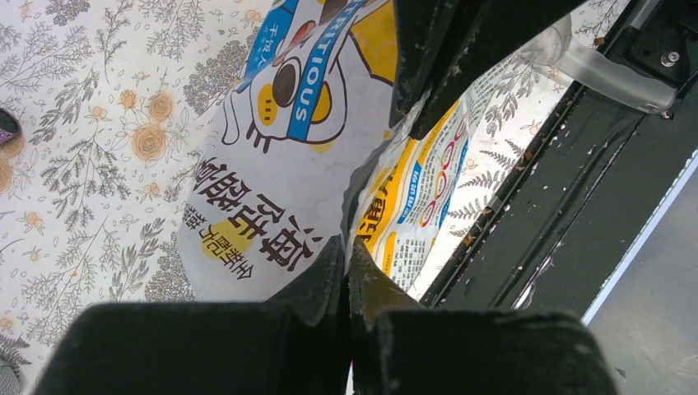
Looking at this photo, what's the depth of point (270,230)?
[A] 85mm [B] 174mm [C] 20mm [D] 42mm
B
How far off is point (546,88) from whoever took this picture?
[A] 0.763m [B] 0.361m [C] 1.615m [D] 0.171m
B
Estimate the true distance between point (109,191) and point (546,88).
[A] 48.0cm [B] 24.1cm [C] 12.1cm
A
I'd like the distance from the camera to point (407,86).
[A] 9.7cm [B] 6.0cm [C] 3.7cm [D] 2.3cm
A
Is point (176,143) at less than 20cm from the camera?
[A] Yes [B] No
B
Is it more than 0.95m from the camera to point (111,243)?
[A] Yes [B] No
B
